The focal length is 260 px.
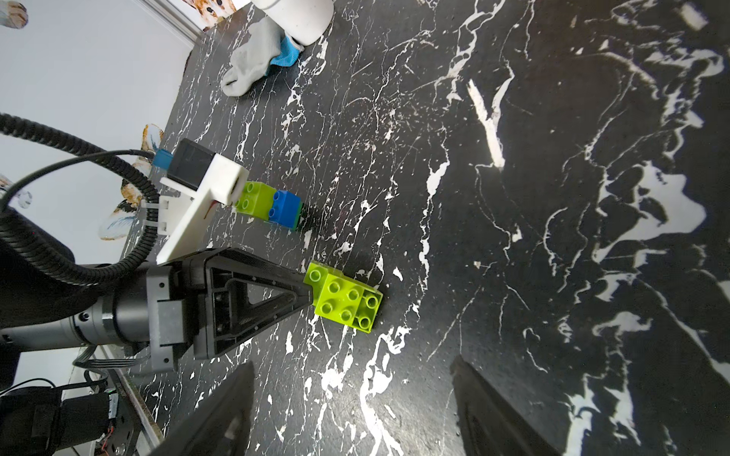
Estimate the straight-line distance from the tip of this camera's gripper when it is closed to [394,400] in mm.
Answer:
118

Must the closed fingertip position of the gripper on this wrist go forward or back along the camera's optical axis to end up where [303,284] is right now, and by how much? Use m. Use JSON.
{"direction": "forward", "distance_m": 0.101}

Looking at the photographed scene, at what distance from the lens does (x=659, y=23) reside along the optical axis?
0.154 m

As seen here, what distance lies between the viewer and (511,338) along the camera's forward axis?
159 mm

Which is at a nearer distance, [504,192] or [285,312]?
[504,192]

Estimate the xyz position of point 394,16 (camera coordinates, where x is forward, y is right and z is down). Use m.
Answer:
(0.283, 0.044, -0.221)

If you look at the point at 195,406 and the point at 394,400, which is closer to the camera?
the point at 394,400

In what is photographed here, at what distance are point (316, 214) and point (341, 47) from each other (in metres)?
0.206

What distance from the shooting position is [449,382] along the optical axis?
0.172 m

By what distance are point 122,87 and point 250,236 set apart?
60.4cm

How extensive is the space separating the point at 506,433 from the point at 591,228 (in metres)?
0.139

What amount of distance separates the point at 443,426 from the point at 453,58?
272 mm

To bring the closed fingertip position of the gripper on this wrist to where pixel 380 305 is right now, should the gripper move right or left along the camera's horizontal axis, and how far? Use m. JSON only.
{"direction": "right", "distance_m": 0.020}

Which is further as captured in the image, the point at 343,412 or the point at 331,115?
the point at 331,115

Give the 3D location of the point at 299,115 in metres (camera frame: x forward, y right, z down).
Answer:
(0.342, -0.074, -0.143)

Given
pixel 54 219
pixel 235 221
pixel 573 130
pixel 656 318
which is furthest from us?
pixel 54 219

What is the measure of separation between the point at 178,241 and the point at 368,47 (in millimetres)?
273

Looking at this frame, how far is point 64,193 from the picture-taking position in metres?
0.572

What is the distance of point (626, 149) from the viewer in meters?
0.150

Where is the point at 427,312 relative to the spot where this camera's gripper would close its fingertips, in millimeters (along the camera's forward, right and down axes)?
(94, 54, 6)

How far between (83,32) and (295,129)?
624mm

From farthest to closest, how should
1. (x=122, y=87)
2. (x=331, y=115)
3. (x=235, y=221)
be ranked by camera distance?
(x=122, y=87), (x=235, y=221), (x=331, y=115)

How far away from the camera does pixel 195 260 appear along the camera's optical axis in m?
0.170

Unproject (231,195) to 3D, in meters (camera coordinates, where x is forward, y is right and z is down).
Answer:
(0.193, -0.093, -0.024)

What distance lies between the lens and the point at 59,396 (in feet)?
1.274

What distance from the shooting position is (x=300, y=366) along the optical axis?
245 millimetres

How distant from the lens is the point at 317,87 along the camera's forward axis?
33.3 cm
